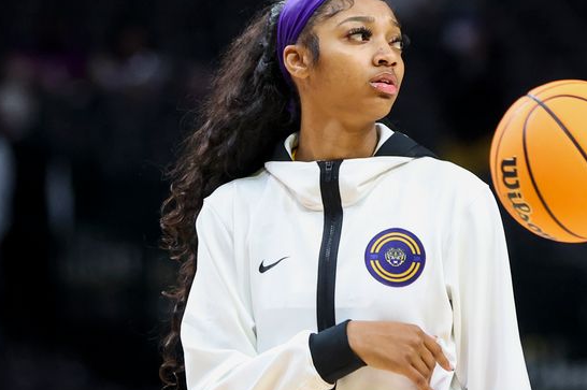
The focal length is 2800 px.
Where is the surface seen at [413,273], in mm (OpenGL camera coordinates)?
(271, -178, -6340)

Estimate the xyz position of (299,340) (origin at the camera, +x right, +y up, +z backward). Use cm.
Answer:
(1, -32, -624)

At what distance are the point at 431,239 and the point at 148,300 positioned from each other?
41.1 ft

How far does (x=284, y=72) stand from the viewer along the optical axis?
7206mm

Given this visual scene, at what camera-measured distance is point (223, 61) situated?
7.85 meters

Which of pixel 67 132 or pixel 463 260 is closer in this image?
pixel 463 260

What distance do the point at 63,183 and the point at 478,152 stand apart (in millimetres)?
3006

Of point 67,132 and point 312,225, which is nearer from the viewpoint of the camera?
point 312,225

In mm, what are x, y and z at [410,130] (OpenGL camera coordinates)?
(818, 453, -19665)

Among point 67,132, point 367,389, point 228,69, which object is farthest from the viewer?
point 67,132

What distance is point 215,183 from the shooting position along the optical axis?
7367mm

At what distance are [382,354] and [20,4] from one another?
63.0 ft

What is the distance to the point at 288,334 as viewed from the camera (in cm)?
649

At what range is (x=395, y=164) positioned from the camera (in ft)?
21.9

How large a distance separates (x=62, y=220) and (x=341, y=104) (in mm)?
13357

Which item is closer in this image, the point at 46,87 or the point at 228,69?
the point at 228,69

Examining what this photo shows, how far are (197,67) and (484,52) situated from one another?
2.76m

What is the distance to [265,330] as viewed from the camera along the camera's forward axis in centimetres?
659

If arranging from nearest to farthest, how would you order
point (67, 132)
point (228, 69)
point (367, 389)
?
point (367, 389), point (228, 69), point (67, 132)

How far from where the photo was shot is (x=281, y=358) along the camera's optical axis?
625 cm

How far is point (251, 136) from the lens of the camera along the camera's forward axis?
7.25 m

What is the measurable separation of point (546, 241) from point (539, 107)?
35.5 ft

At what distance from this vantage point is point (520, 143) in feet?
24.0
